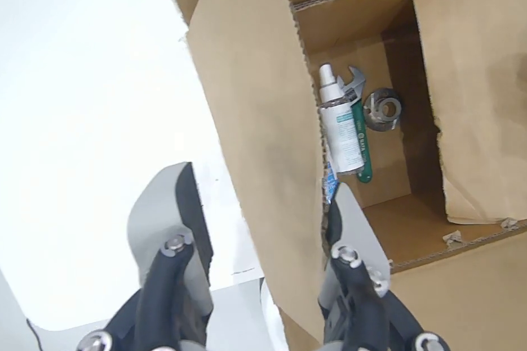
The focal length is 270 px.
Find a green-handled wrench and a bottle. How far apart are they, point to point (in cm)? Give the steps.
Green-handled wrench: at (353, 90), depth ≈ 33.6 cm
Bottle: at (335, 109), depth ≈ 32.3 cm
Offset across the image ≈ 3.9 cm
Depth offset = 33.6 − 32.3 = 1.3 cm
Distance = √(offset across the image² + depth offset²) = √(3.9² + 1.3²) = 4.1 cm
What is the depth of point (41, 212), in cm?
35.1
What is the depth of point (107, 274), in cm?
37.5
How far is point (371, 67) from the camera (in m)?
0.341
